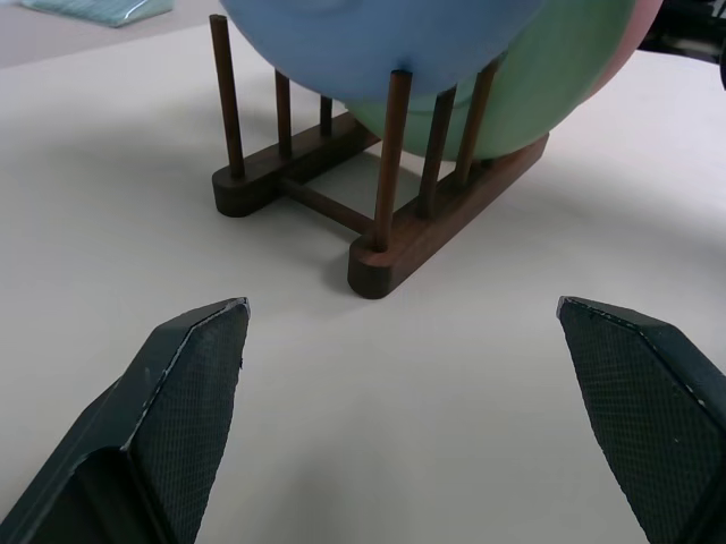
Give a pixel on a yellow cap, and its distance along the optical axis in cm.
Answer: Not in view.
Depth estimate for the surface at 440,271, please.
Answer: 22.8 cm.
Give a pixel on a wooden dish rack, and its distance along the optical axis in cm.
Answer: 378,219, 19.6 cm
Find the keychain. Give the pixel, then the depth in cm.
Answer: Keychain not found.
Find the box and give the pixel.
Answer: Not in view.
